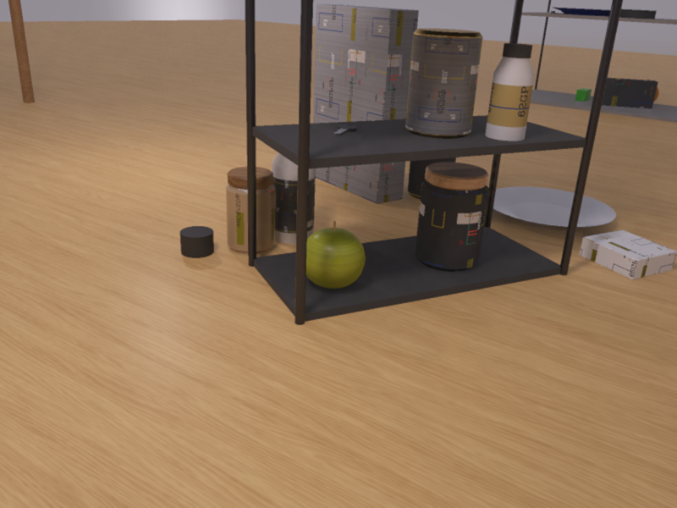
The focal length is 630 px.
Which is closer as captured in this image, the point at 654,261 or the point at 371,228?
the point at 654,261

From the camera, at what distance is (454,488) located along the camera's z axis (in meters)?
0.432

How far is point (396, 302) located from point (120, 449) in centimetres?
33.1

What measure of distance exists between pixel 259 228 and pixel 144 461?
38.3 centimetres

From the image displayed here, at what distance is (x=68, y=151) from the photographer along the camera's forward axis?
1.229 meters

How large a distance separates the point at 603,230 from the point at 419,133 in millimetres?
411

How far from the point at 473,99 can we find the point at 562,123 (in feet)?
3.949

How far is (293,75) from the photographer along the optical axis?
247.9cm

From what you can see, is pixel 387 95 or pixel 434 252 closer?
pixel 434 252

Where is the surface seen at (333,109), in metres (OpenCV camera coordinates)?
(-0.008, -0.243, 1.052)

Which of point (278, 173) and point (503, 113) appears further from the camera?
point (278, 173)

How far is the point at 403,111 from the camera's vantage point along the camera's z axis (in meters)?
0.976

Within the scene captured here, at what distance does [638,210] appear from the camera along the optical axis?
40.98 inches

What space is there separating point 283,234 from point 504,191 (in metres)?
0.423

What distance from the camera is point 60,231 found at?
0.840m

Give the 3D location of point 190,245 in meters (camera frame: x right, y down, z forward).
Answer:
(-0.182, -0.010, 0.771)

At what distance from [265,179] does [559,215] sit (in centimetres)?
49.2

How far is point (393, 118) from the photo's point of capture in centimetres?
96.8

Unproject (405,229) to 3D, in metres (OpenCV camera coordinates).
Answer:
(0.097, -0.035, 0.905)

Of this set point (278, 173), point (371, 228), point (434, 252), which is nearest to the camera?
point (434, 252)

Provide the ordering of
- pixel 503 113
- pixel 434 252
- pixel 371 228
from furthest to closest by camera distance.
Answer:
pixel 371 228 → pixel 434 252 → pixel 503 113

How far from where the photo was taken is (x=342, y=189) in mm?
1078

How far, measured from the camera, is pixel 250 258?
2.488 ft
